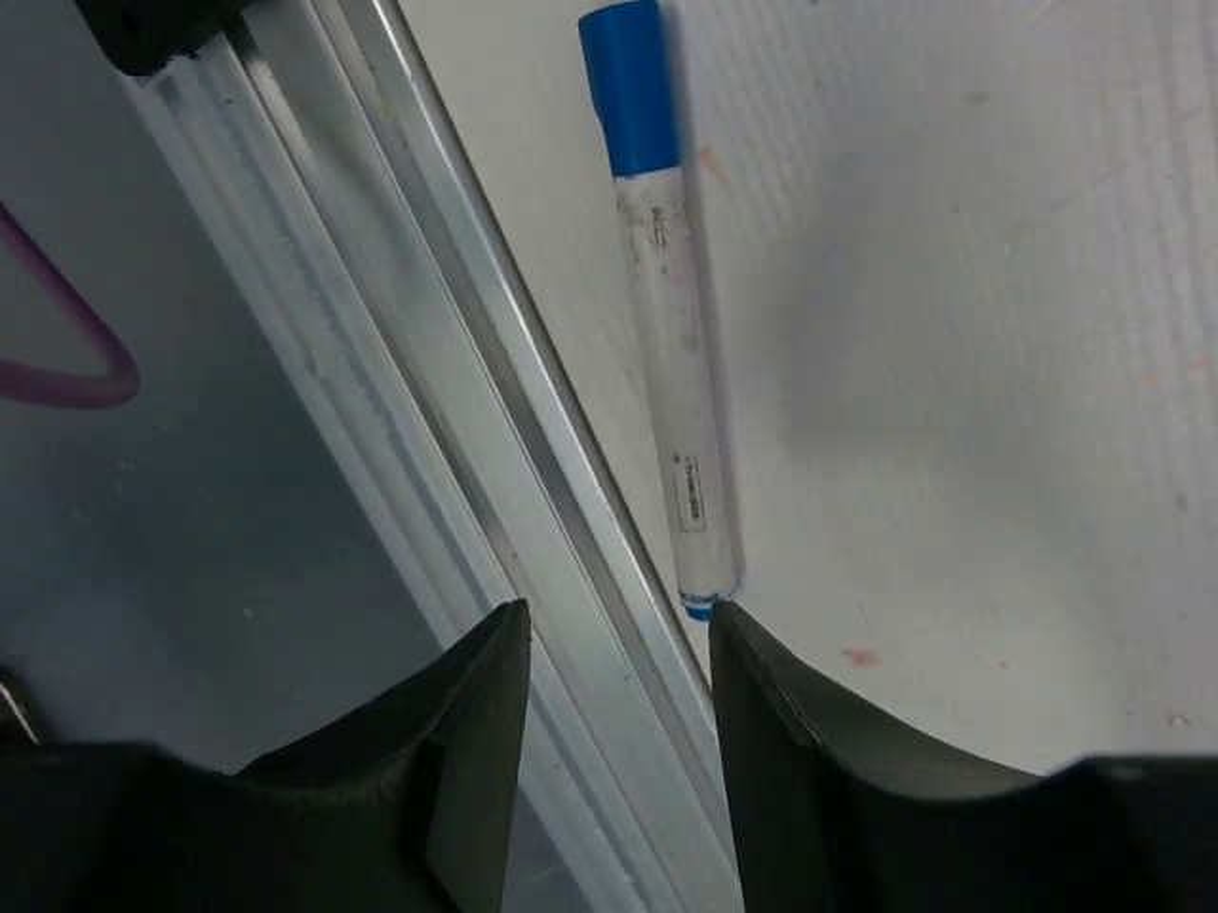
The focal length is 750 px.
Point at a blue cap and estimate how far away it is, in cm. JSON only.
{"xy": [619, 37], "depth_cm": 14.5}
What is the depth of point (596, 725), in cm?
24.9
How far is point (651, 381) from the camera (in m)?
0.17
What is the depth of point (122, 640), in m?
0.36
